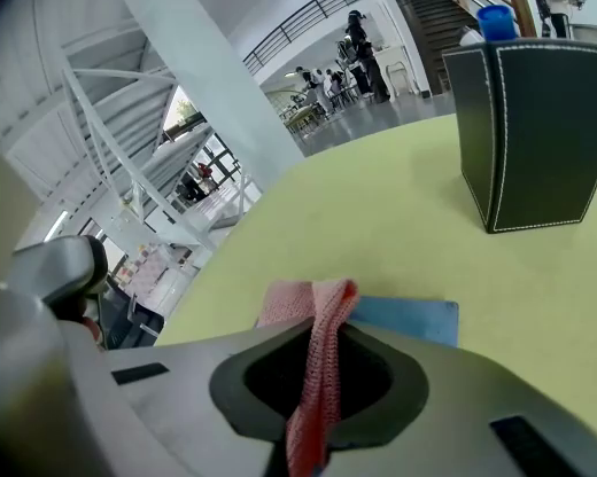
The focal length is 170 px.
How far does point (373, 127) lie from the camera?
1630 millimetres

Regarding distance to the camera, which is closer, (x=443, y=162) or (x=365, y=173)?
(x=443, y=162)

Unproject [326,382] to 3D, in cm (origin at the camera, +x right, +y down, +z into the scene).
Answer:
(1.2, 7.8, 7.8)

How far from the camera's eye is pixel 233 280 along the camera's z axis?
0.250 meters

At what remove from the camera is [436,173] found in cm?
14.5

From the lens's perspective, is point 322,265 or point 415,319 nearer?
point 415,319

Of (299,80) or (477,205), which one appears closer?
(477,205)

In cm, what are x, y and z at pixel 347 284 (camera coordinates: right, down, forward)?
(2.9, 2.9, 10.1)

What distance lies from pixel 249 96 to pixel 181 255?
2864 mm

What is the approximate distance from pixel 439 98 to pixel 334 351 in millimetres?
2593

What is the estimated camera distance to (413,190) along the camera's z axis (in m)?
0.153

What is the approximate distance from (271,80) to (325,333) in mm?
6304

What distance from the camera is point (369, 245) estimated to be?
5.81 inches

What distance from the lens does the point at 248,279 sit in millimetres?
229

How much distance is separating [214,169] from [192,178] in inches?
24.05

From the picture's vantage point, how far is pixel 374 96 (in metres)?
2.236

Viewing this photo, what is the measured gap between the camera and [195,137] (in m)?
0.933

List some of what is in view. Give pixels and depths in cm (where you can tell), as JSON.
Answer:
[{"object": "notebook", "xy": [415, 318], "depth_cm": 7.8}, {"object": "black leather pen holder", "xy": [541, 134]}]
